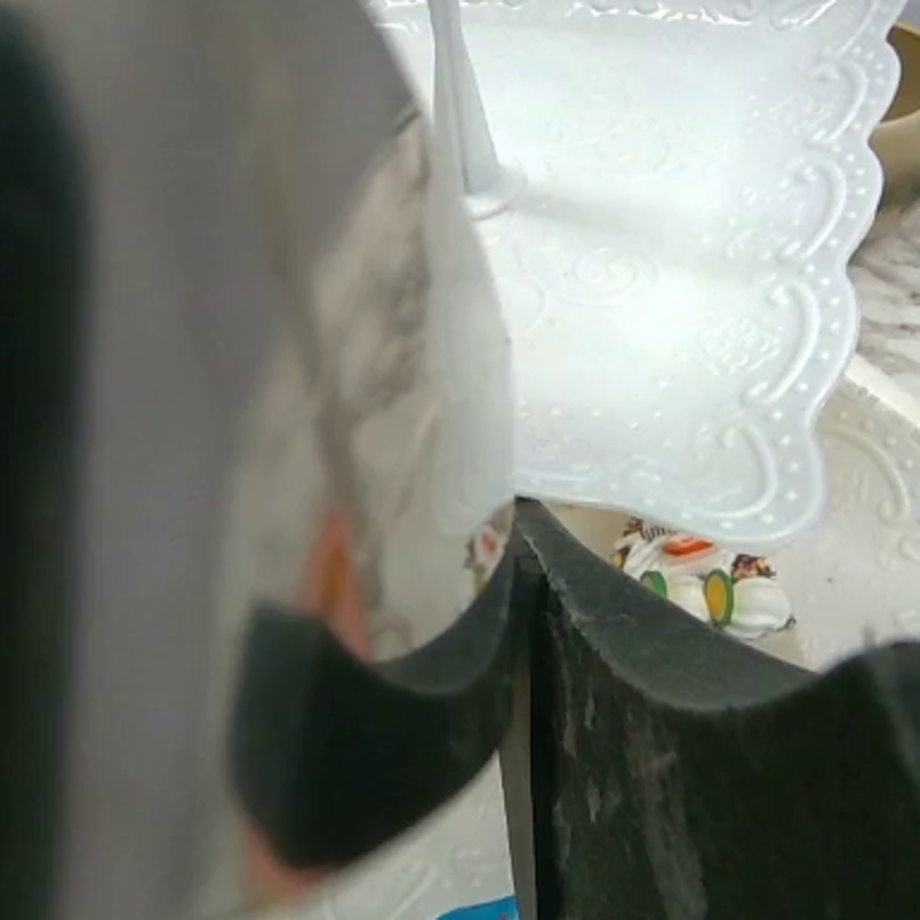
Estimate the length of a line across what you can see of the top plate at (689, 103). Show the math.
Real span ≈ 6.1 cm
Edges: (486, 241), (849, 253)
Span in pixels = √((849 - 486)² + (253 - 241)²) = 363 px
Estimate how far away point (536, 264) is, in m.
0.168
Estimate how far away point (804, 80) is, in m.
0.182
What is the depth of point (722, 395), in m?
0.140
